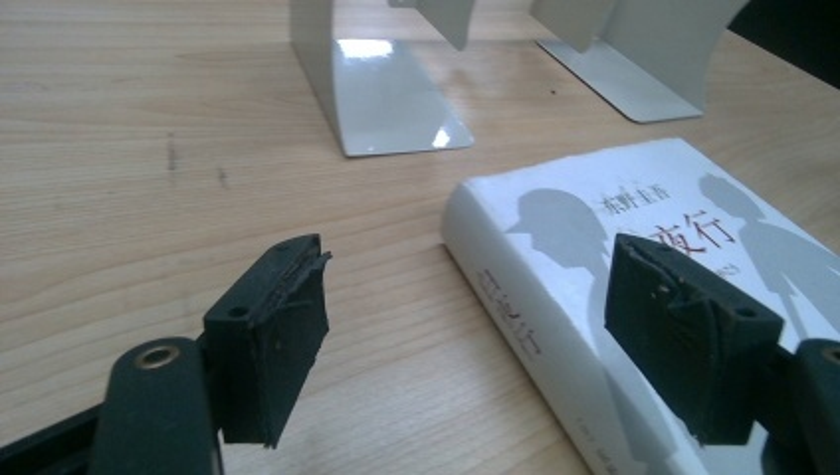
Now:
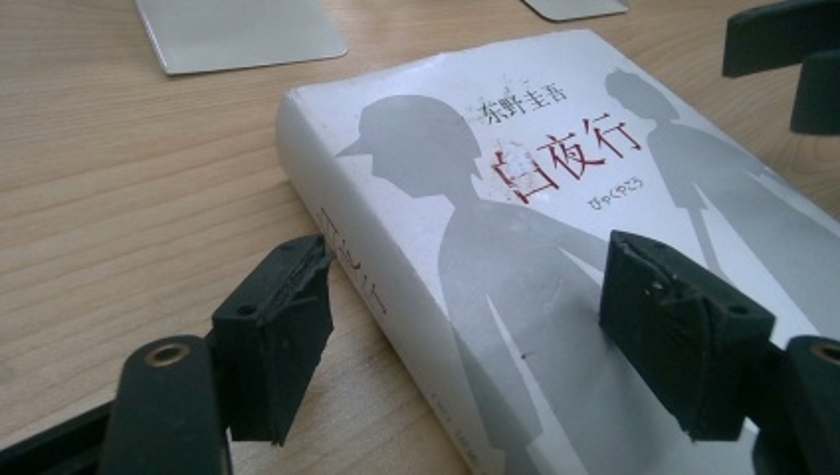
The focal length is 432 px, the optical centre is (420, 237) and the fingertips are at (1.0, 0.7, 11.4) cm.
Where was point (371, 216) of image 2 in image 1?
[534, 279]
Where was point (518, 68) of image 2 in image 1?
[628, 170]
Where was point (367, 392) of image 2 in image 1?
[499, 424]
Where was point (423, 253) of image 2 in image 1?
[576, 309]
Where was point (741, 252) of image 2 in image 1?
[827, 329]
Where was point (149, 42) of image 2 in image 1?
[334, 131]
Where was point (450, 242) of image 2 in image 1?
[594, 302]
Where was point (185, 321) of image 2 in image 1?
[376, 345]
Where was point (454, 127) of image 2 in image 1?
[585, 216]
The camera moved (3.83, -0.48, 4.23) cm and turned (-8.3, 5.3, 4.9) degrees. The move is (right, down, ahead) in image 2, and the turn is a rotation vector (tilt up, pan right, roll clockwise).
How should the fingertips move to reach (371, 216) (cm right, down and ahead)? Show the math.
Match in image 1: (534, 279)
Lens distortion: small
Corrected for the turn = (534, 279) rotated by (8.3, -5.3, -4.9) degrees = (492, 208)
Disparity in x = 492 - 371 = 121 px
Pixels from centre = 492 - 420 = 72 px
Depth = (focal length * move right - pixels from centre * move ahead) / disparity = (432 * 3.83 - 72 * 4.23) / 121 = (1654.56 - 304.56) / 121 = 1350 / 121 = 11.2 cm
Right of the camera = (x - centre x) * depth / focal length = (371 - 420) * 11.2 / 432 = -1.3 cm
Down from the camera = (y - centre y) * depth / focal length = (216 - 237) * 11.2 / 432 = -0.5 cm
From the fingertips = (right, down, depth) - fingertips = (-1.3, -0.5, 11.2) - (1.0, 0.7, 11.4) = (-2.3, -1.2, -0.2) cm
Between the fingers? maybe
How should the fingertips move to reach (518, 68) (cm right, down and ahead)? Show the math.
Match in image 1: (628, 170)
Lens distortion: small
Corrected for the turn = (628, 170) rotated by (8.3, -5.3, -4.9) degrees = (578, 92)
Disparity in x = 578 - 518 = 60 px
Pixels from centre = 578 - 420 = 158 px
Depth = (focal length * move right - pixels from centre * move ahead) / disparity = (432 * 3.83 - 158 * 4.23) / 60 = (1654.56 - 668.34) / 60 = 986.22 / 60 = 16.4 cm
Right of the camera = (x - centre x) * depth / focal length = (518 - 420) * 16.4 / 432 = 3.7 cm
Down from the camera = (y - centre y) * depth / focal length = (68 - 237) * 16.4 / 432 = -6.4 cm
From the fingertips = (right, down, depth) - fingertips = (3.7, -6.4, 16.4) - (1.0, 0.7, 11.4) = (2.7, -7.1, 5.0) cm
Between the fingers? no
